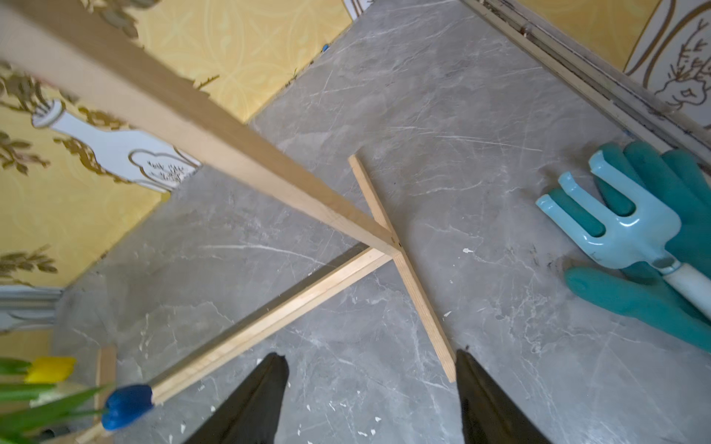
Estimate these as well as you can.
How far away does the spot at (x=639, y=345) sit from the point where this was shot? (in mm) Leave out the unit.
=> 207
What is the depth value of the light blue hand rake @ (x=623, y=227)? (in mm) Leave out the unit.
=> 224
I need to know which is nearer the camera, the teal glove @ (x=634, y=295) or the spot at (x=487, y=217).
=> teal glove @ (x=634, y=295)
is the spot at (x=560, y=298) further away than 400 mm from cam
=> Nope.
Tell me how far into the scene the spot at (x=440, y=36) sits, measured from the camera. (in mm) Leave out the unit.
=> 375
Is the distance from the camera to the spot at (x=420, y=420) smaller than the distance from the camera to the spot at (x=453, y=61)?
=> Yep.
